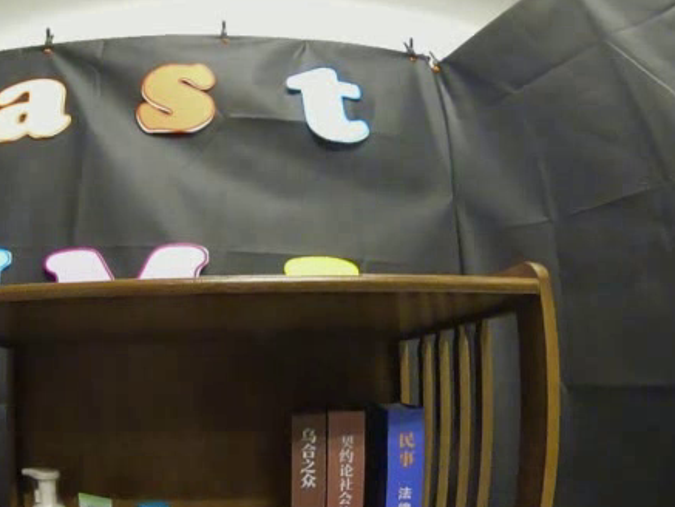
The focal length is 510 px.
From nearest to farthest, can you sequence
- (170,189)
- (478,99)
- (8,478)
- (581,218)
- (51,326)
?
(51,326) → (8,478) → (581,218) → (170,189) → (478,99)

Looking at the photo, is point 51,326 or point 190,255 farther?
point 190,255

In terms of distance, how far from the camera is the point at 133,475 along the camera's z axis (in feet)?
1.835

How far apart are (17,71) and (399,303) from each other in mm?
1365

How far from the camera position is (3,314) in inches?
13.44

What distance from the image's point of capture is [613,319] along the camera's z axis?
862 millimetres

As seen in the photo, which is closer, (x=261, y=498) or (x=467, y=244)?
(x=261, y=498)

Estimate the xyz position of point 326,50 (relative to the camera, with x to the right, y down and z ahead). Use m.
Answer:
(0.014, -0.728, 1.469)

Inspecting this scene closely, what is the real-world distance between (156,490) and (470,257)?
92.2 cm

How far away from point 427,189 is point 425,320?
0.828m

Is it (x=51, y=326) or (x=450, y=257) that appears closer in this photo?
(x=51, y=326)

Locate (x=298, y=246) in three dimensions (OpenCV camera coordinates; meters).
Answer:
(-0.083, -0.017, 1.109)

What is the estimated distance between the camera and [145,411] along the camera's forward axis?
1.948ft

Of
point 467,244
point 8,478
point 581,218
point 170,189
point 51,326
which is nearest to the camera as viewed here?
point 51,326

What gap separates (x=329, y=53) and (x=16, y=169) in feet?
3.202

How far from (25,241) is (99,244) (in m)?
0.175

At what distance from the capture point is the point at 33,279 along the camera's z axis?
937 mm

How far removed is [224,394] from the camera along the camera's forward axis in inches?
24.47

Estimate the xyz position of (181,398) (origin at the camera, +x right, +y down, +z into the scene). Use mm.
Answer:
(-200, 214, 609)

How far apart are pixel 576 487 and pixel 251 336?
2.384ft

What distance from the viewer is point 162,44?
1.332 metres

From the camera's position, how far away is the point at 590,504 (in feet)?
2.515

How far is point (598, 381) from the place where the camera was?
85.0cm
